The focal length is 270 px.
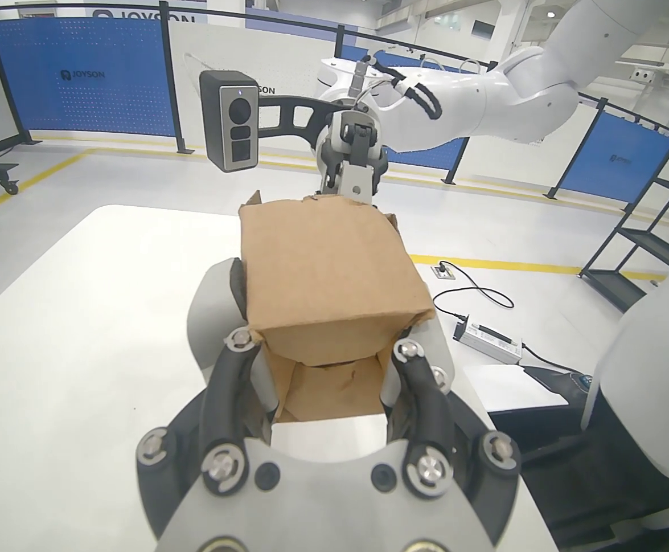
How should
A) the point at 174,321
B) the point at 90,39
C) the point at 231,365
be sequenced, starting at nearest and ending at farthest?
the point at 231,365 → the point at 174,321 → the point at 90,39

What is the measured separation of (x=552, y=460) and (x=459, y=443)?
0.712 meters

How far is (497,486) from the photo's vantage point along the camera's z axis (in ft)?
0.200

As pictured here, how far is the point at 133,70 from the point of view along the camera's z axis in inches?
87.03

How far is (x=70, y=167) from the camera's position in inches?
81.41

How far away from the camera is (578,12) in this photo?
10.57 inches

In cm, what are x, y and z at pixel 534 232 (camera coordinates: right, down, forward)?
(179.6, -39.4, 243.1)

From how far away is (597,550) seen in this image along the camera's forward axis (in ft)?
1.577

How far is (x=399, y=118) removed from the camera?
303 millimetres

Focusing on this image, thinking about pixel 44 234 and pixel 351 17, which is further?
pixel 351 17

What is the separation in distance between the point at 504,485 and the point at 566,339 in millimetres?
1771

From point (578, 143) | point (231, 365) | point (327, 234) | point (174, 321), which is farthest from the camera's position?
point (578, 143)

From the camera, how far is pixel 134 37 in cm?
207.7

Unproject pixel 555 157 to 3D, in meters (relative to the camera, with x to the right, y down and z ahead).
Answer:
(2.595, -1.393, 3.153)

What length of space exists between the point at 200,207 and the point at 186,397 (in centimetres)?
186.5

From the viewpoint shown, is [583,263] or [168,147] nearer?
[583,263]

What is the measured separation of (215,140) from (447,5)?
268.45 inches

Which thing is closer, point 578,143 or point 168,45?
point 168,45

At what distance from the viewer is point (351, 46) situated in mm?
2365

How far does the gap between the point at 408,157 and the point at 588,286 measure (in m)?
2.042

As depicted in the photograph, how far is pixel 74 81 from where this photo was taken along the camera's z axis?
216.8 cm

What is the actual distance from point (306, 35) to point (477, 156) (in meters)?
2.153

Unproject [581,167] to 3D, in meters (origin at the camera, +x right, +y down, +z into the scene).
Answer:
(2.993, -1.314, 3.218)
